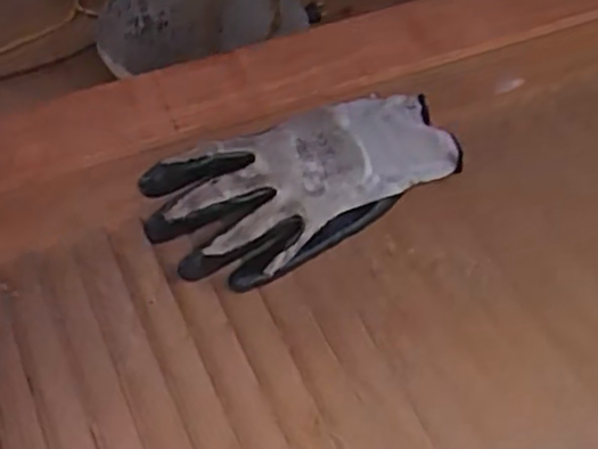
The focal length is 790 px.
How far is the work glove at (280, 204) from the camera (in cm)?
51.9
